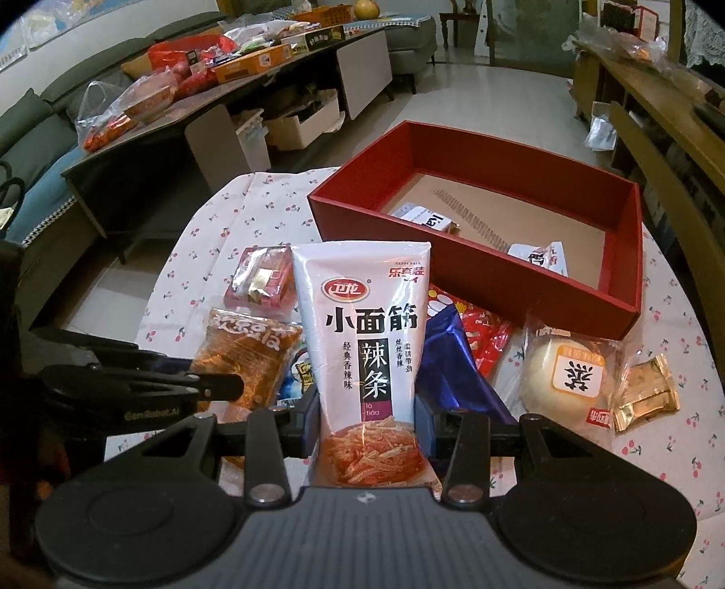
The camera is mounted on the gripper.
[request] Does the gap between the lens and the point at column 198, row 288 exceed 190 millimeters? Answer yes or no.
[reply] yes
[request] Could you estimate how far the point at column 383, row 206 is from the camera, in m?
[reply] Close to 0.38 meters.
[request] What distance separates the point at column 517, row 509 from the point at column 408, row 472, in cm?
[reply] I'd say 8 centimeters.
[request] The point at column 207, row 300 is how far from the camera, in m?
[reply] Roughly 0.33 meters from the viewpoint.
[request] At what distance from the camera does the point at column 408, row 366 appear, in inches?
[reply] Its depth is about 6 inches.
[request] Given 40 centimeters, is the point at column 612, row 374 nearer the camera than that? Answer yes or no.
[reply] yes
